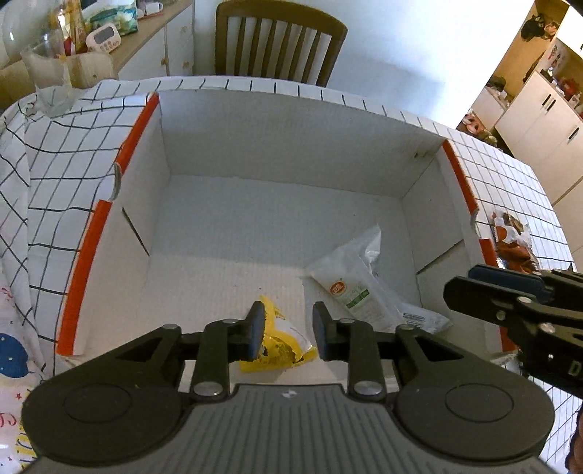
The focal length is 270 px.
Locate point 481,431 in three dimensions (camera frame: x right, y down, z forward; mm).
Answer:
(38, 37, 34)

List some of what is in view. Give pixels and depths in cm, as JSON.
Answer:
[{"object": "white packet", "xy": [350, 288], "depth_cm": 21.9}, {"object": "yellow snack", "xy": [281, 346], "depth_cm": 17.1}, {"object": "big white box", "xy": [277, 153], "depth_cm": 25.1}]

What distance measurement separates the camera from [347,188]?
294 mm

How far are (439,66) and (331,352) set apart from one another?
1238 mm

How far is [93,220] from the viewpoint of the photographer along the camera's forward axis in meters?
0.122

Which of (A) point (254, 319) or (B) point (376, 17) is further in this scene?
(B) point (376, 17)

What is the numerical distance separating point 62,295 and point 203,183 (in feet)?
0.601

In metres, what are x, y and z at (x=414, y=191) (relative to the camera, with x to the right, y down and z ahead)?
(0.139, -0.058, 0.276)

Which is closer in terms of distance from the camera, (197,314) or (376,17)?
(197,314)

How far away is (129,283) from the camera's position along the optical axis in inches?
6.88

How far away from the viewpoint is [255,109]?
208 millimetres

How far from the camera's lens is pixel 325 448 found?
3.9 cm

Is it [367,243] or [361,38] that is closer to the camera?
[367,243]

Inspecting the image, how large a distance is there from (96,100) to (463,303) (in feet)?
1.668

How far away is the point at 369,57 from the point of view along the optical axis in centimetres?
84.9

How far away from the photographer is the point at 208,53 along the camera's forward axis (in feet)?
2.626

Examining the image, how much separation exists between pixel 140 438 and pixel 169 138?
9.53 inches

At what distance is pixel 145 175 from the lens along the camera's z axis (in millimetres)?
189
